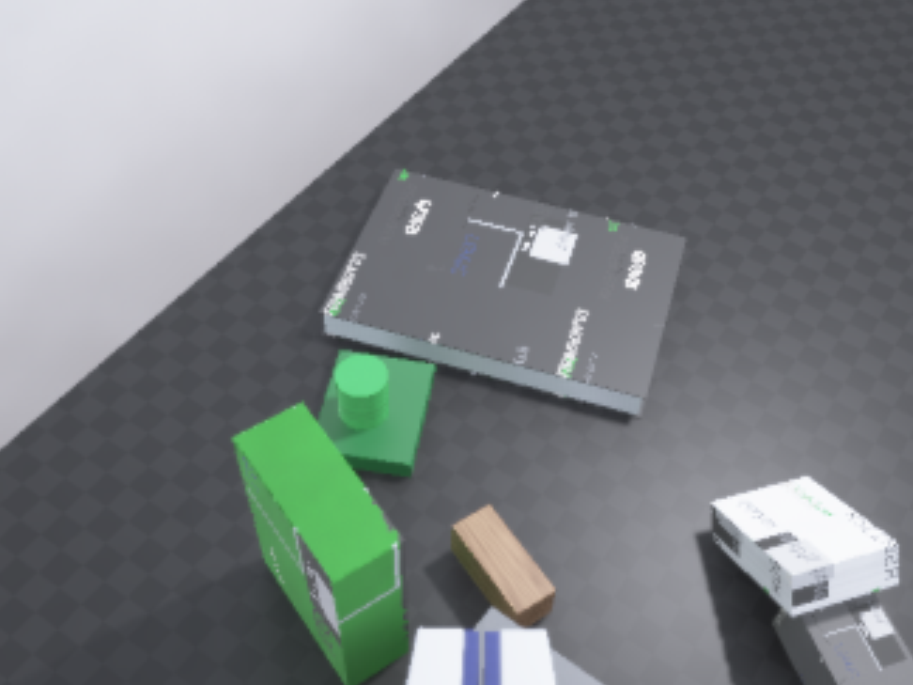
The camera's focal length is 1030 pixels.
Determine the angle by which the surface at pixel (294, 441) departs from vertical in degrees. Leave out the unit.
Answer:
90
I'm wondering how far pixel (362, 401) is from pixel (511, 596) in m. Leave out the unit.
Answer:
0.13
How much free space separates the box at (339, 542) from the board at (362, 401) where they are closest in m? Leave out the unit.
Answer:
0.04
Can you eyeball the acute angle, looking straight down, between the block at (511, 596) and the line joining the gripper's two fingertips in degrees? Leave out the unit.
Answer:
55
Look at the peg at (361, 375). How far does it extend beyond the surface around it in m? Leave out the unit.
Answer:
0.03
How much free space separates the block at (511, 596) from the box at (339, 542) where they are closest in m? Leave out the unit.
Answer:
0.05
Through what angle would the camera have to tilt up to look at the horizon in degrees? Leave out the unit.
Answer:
51
